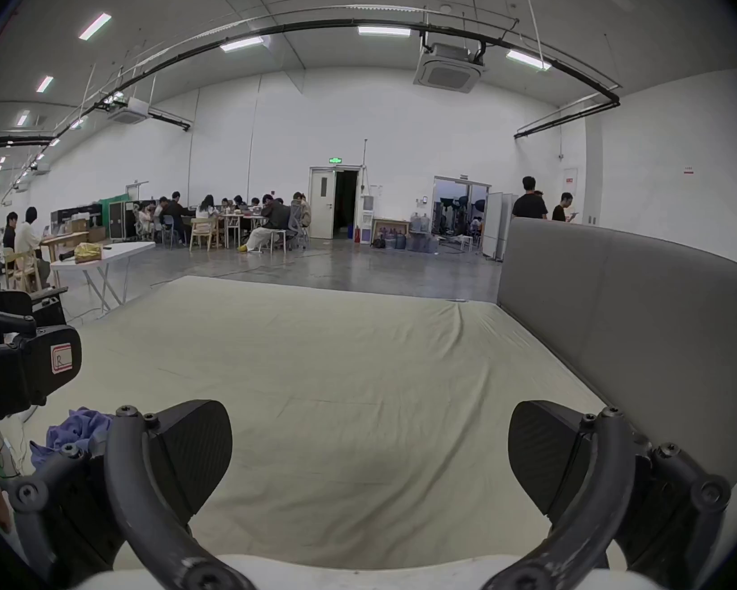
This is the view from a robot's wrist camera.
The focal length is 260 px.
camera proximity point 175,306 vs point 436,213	Point 175,306
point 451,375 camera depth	0.73 meters
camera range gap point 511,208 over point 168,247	0.77 meters
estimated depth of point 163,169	6.30 meters
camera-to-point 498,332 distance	1.01 meters
